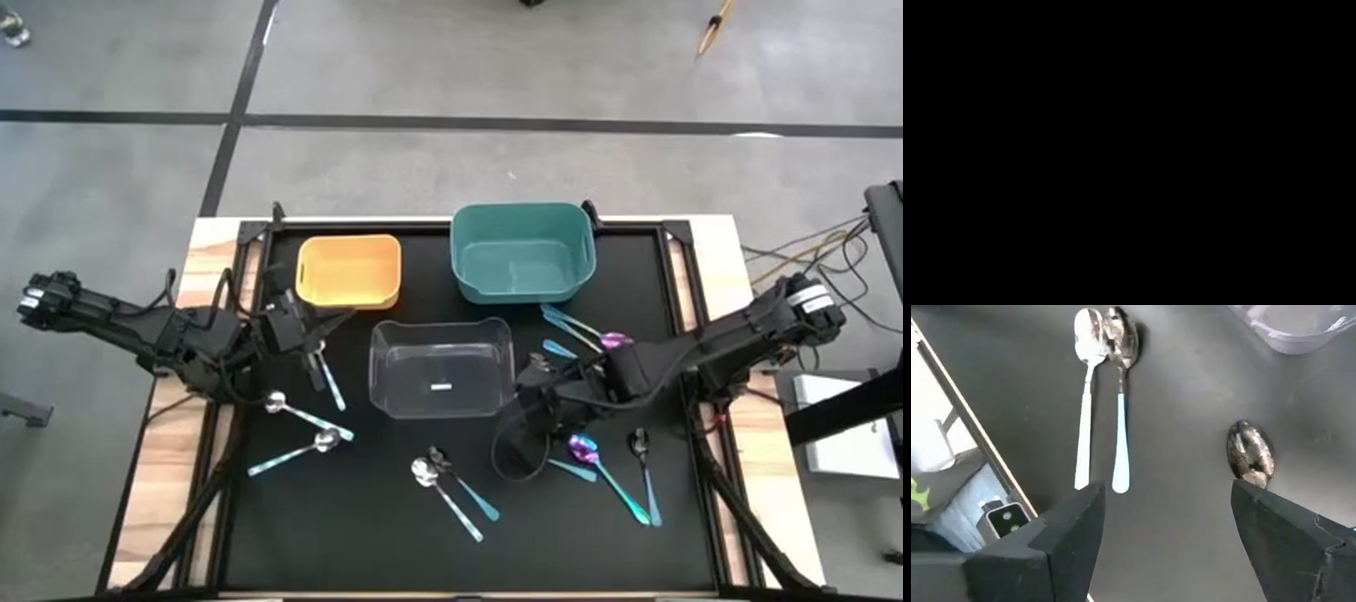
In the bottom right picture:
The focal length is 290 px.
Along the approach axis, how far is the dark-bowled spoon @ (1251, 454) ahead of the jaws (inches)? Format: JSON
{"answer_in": 4}
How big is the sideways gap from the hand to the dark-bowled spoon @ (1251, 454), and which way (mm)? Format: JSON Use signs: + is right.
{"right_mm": 71}
